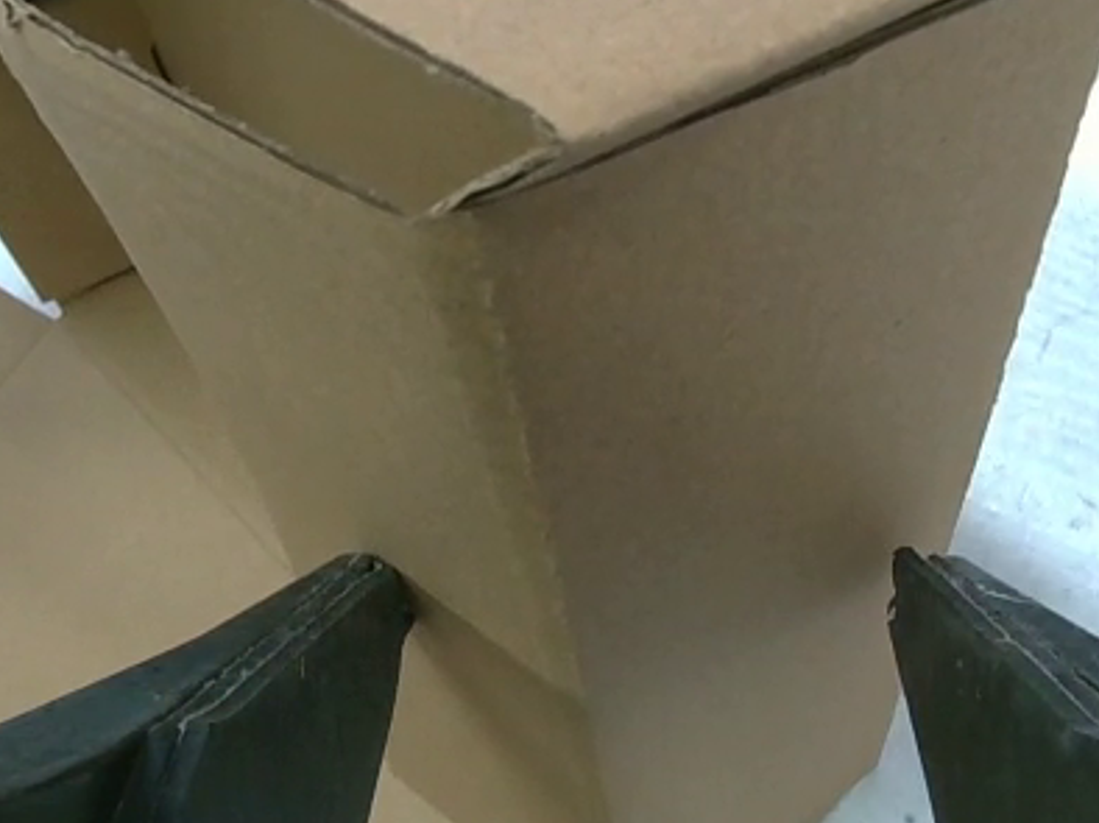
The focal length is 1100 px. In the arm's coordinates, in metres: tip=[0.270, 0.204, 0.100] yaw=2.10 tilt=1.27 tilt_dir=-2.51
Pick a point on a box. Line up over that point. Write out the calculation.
Box: pixel (559, 124)
Where the gripper would land: (633, 544)
Error right in the image: about 0.021 m, after correcting for the viewing angle (in raw pixels, the point is left of the landing spot)
Error up in the image: about 0.006 m
Image right, in the arm's axes = (cos(yaw), sin(yaw)) = (cos(2.10), sin(2.10)) = (-0.505, 0.863)
Image up, in the arm's axes = (-sin(yaw), cos(yaw)) = (-0.863, -0.505)
Move = error right * image right + error up * image up = 0.021 * (-0.505, 0.863) + 0.006 * (-0.863, -0.505) = (-0.016, 0.015) m
Goal = tip + move = (0.270, 0.204) + (-0.016, 0.015) = (0.254, 0.219) m
Distance to move = sqrt((-0.016)^2 + 0.015^2) = 0.022 m
Lined up to begin with (within 0.02 m)? 0.022 >= 0.02, so no
